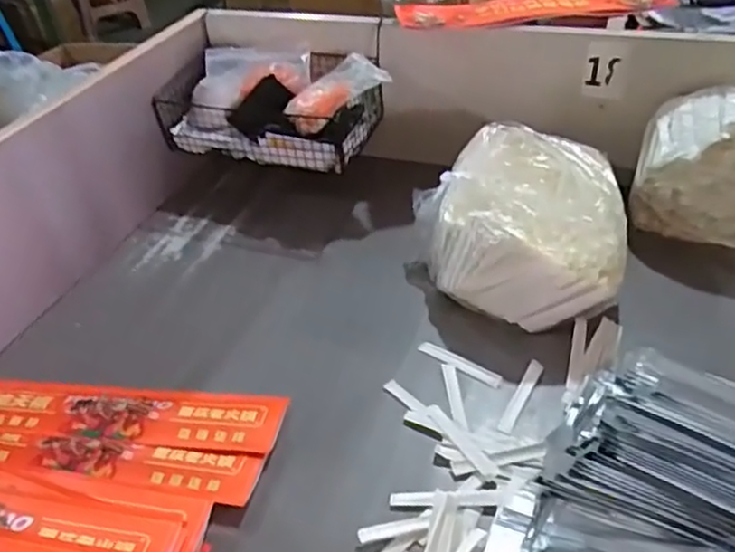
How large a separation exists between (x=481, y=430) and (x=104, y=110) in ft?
1.79

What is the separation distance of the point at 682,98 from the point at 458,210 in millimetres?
312

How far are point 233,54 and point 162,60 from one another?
93 mm

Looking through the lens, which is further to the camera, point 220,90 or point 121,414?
point 220,90

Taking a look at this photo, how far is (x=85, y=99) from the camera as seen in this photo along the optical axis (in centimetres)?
72.9

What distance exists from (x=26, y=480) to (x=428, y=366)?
1.199ft

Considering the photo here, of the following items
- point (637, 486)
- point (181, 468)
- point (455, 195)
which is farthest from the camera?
point (455, 195)

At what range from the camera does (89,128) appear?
74.3 cm

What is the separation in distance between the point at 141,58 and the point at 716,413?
73.6cm

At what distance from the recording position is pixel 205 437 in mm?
607

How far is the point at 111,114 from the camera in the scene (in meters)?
0.78

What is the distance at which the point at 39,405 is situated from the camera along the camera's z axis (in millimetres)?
649

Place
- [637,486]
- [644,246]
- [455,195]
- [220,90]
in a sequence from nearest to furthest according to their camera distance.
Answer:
[637,486]
[455,195]
[644,246]
[220,90]

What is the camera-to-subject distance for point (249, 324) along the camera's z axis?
737 mm

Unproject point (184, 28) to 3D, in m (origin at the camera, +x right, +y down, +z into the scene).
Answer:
(-0.249, -0.337, 0.908)

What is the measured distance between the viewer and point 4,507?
49.5 cm

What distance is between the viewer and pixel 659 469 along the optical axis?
18.33 inches

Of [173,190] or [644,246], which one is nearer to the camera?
[644,246]

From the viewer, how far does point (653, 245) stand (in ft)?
2.61

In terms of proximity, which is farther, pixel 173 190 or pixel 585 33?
pixel 173 190

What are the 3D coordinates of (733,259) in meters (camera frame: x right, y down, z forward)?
(0.415, -0.019, 0.771)

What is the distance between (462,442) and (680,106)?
18.65 inches

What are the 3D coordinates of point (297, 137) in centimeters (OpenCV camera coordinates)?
(-8.6, -17.2, 83.0)
